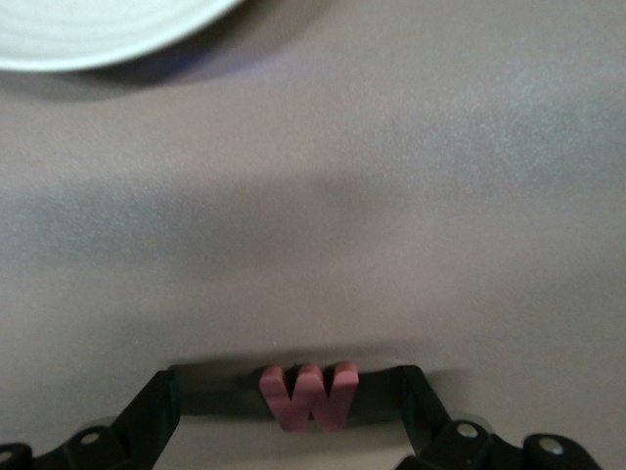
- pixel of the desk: (x=391, y=196)
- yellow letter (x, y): not found
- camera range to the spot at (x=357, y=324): 14.1cm
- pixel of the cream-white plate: (x=98, y=39)
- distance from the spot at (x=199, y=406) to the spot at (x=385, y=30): 15.5cm
